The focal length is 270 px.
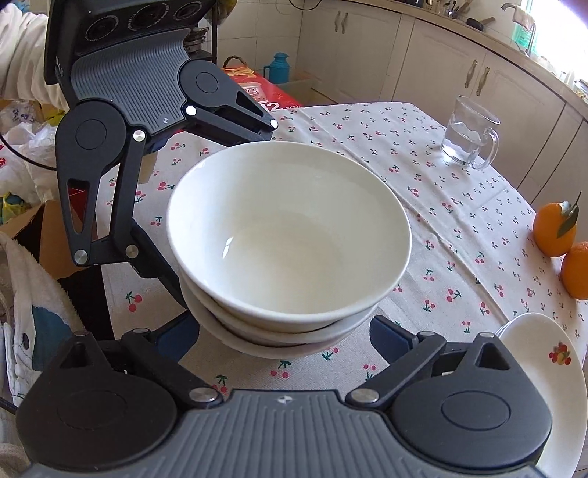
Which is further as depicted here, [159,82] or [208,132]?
[208,132]

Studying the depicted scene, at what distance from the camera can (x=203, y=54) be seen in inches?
42.40

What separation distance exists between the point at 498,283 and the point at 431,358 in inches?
9.51

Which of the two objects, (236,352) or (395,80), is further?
(395,80)

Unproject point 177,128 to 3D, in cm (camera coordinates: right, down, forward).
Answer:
(-6.4, -7.4, 14.4)

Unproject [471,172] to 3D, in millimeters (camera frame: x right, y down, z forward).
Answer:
(302, -128, 354)

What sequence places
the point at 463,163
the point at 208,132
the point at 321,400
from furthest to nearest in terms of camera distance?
the point at 463,163
the point at 208,132
the point at 321,400

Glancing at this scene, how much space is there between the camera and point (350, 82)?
4.379 ft

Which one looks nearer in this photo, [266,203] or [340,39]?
[266,203]

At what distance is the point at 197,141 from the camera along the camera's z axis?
30.6cm

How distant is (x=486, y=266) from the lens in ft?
0.788

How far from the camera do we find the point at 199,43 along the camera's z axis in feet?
3.478

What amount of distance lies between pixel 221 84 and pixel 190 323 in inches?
6.10

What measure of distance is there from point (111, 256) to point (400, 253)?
139mm

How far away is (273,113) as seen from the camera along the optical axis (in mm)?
361

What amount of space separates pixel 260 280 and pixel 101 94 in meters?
0.138

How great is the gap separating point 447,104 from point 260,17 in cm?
121.8

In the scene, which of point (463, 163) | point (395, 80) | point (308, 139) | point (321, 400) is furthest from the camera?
point (395, 80)

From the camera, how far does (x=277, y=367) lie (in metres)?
0.166

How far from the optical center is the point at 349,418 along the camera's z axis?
0.048 metres

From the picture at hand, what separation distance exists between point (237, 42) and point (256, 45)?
0.138 meters

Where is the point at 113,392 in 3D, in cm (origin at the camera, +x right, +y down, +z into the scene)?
(-4.1, 3.4, 5.0)

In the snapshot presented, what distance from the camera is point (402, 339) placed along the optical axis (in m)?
0.098
